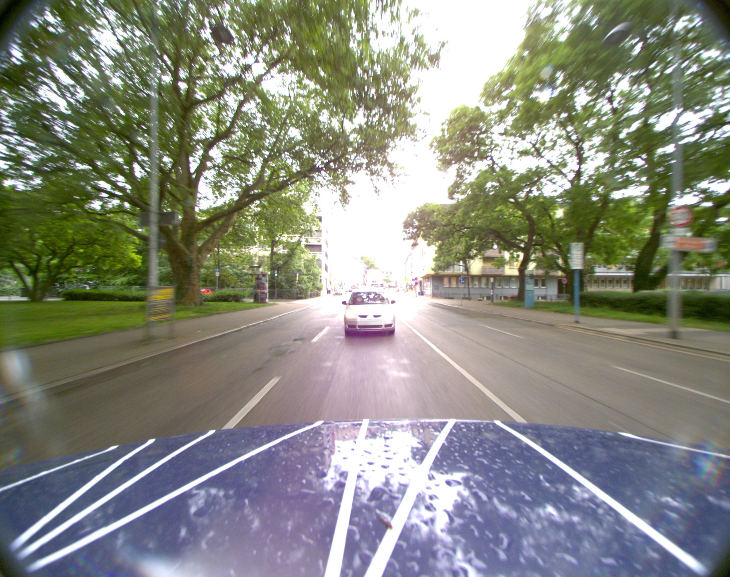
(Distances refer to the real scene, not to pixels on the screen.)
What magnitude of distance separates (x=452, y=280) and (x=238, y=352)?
132 ft

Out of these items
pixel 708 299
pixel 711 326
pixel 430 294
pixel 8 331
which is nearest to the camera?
pixel 8 331

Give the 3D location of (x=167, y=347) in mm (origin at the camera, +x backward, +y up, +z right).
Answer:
(-6991, -1533, -5434)

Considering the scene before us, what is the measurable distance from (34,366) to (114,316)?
8031 millimetres

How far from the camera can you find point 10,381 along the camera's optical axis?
14.4 ft

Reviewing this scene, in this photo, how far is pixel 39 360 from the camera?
5579 mm

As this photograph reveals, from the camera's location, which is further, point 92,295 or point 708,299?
point 92,295

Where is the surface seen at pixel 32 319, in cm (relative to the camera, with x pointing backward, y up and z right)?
(-1069, -115, -1393)

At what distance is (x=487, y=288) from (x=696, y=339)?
3674 cm

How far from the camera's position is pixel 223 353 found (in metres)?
6.91

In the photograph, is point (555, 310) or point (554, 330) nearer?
point (554, 330)

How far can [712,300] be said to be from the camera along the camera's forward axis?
10902 mm

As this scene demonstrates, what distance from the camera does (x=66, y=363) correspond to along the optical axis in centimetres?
549

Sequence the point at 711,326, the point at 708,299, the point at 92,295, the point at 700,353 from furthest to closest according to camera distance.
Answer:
the point at 92,295 → the point at 708,299 → the point at 711,326 → the point at 700,353

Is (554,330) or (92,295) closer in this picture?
(554,330)

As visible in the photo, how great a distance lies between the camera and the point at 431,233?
27.8 meters

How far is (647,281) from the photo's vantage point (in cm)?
1768

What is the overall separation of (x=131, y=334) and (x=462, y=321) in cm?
1343

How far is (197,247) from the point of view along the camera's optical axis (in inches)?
582

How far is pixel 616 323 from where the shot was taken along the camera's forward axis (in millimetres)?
11206

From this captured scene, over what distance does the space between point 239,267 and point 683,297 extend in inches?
1847

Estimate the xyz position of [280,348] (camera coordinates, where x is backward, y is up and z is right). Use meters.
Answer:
(-7.31, -1.62, -2.45)

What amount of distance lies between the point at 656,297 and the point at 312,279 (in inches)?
1500
